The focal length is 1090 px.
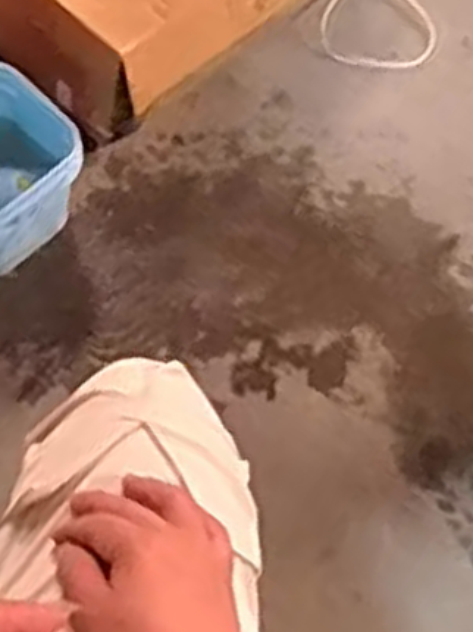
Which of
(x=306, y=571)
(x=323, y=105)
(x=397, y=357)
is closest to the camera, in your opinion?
(x=306, y=571)

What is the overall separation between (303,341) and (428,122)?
0.437 m

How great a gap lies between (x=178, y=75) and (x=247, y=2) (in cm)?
15.3

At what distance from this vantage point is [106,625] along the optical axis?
59.5 centimetres

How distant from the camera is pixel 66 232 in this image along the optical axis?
1.588 meters

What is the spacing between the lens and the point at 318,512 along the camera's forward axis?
4.803 ft

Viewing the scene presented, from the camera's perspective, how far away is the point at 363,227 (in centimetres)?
166.5

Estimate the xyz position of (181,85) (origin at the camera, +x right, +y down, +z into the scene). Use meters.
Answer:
(-0.081, -0.342, 1.609)

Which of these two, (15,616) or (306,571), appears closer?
(15,616)

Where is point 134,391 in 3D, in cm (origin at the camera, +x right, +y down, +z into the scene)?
(-7.0, 5.0, 75.7)

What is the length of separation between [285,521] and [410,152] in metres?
0.616

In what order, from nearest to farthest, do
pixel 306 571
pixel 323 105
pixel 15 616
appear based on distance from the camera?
pixel 15 616, pixel 306 571, pixel 323 105

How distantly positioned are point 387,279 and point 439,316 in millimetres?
90

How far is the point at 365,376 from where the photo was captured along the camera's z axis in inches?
61.97

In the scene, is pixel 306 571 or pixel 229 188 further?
pixel 229 188

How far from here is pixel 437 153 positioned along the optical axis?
1.733 meters

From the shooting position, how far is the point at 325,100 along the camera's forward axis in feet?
5.737

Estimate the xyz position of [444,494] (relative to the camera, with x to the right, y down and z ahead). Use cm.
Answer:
(26.7, 22.6, 150.3)

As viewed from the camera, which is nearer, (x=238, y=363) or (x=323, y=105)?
(x=238, y=363)

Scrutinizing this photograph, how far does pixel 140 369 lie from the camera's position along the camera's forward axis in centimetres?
78.0

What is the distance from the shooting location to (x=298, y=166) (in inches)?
66.77

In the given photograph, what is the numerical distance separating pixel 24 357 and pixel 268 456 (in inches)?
13.77

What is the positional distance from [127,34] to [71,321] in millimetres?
403
